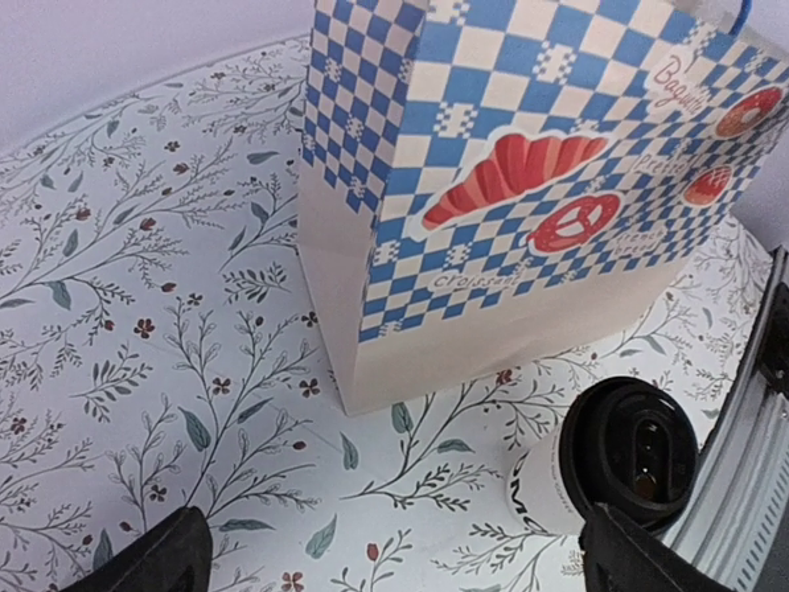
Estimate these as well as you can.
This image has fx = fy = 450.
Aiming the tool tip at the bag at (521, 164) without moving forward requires 1.7 in to the right and 2.7 in up.
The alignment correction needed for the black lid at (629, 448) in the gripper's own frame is 4.4 in to the right and 2.1 in down.
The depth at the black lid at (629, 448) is 7.5 in.
